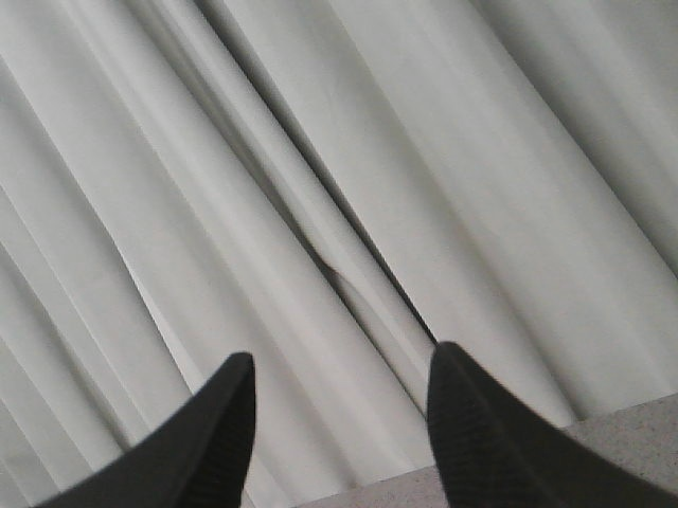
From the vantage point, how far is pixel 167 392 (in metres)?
0.861

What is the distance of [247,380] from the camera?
0.099 m

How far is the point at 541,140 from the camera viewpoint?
0.531 metres

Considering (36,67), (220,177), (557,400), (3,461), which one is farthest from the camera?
(3,461)

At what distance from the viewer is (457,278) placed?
0.614 metres

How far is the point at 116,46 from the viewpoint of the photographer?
713 mm

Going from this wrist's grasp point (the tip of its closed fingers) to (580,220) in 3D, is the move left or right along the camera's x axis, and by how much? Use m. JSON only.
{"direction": "right", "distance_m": 0.242}

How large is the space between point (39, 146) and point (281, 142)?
454 mm

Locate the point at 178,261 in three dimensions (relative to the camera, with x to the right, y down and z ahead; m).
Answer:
(-0.248, 0.028, 0.782)

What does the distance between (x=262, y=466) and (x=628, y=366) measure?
558 millimetres

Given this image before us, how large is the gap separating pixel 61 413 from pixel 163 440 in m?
1.065

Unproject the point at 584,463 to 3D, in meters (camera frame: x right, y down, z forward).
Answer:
(0.032, 0.029, 0.069)

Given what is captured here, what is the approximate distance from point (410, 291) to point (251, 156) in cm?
29.3

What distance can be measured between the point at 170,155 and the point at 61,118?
0.583ft

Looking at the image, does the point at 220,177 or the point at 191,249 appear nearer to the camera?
the point at 220,177

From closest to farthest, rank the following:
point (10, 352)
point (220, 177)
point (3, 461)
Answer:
point (220, 177) < point (10, 352) < point (3, 461)

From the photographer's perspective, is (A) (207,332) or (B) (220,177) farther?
(A) (207,332)

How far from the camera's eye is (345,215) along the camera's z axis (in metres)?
0.675

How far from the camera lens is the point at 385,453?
2.411 ft

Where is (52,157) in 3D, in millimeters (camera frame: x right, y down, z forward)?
(-475, -141, 855)

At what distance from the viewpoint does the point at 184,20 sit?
0.679 meters

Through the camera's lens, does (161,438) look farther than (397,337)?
No

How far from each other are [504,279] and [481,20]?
0.954 feet

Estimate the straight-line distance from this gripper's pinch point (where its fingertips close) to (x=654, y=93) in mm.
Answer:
496

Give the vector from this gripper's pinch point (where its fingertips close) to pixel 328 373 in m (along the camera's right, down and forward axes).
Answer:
(-0.021, 0.156, 0.631)

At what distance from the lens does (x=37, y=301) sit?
3.211 feet

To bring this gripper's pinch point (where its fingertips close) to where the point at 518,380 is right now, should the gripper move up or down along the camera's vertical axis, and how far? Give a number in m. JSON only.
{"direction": "down", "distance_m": 0.130}
